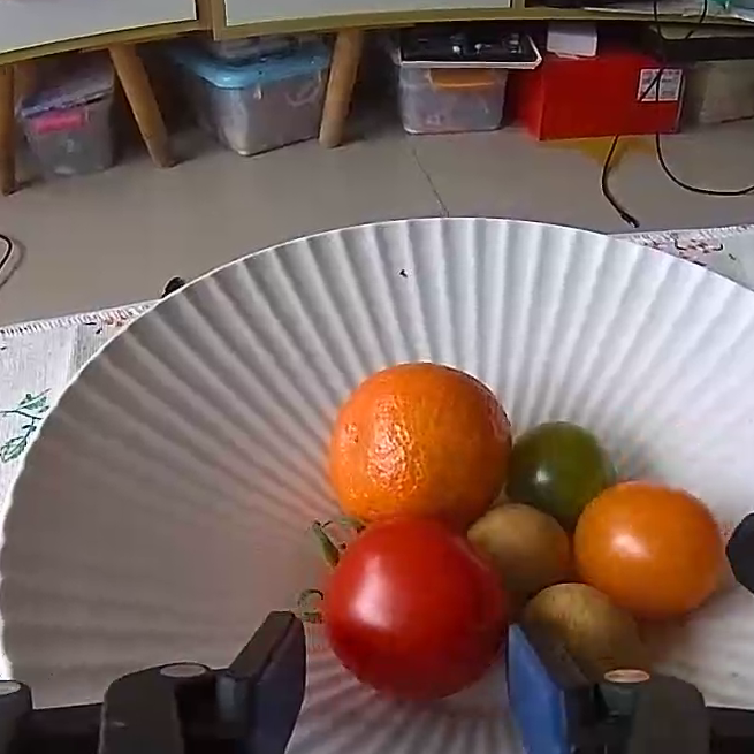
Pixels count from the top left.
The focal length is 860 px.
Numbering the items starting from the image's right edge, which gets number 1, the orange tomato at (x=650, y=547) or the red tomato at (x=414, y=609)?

the orange tomato

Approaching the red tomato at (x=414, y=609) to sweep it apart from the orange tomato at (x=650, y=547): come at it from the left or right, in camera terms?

right

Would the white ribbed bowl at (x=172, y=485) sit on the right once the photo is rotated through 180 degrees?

yes

